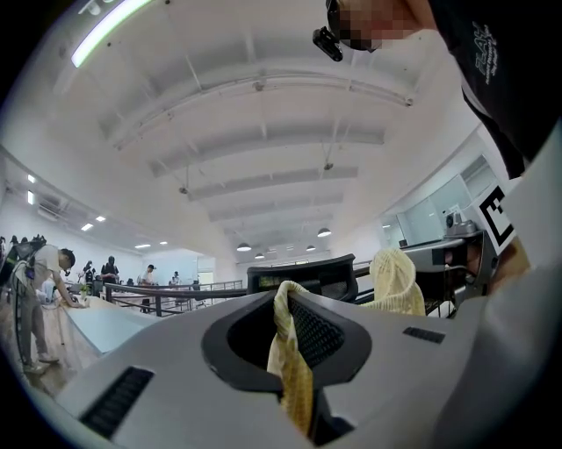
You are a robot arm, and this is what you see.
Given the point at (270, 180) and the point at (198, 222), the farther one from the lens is the point at (198, 222).
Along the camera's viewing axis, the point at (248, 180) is 3.80 m out.
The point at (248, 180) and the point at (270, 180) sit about 0.69 m from each other.
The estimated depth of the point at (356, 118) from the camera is 2.13 m.
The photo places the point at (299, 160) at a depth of 3.27 m.
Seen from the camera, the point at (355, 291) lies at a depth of 0.35 m.
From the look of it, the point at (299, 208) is 5.30 m from the camera.
